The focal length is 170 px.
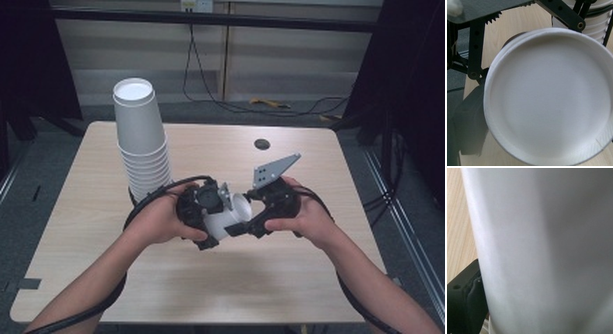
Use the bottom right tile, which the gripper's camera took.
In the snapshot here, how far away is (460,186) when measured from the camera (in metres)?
0.243

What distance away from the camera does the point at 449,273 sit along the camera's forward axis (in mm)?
237

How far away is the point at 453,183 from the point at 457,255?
10.3 centimetres

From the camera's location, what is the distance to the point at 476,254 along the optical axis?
232 millimetres

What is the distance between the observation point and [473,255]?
0.232 metres

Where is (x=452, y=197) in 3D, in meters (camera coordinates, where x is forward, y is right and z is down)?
(0.244, -0.107, -0.075)

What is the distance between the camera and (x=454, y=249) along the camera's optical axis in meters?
0.238

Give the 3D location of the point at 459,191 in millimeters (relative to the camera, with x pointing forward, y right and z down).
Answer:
(243, -97, -83)

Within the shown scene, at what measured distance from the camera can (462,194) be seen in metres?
0.242

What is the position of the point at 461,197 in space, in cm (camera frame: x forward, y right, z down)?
(24.2, -9.4, -7.5)

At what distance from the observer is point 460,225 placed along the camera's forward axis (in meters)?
0.238

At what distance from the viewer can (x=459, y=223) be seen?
0.239 m

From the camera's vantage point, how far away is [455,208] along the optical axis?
9.53 inches
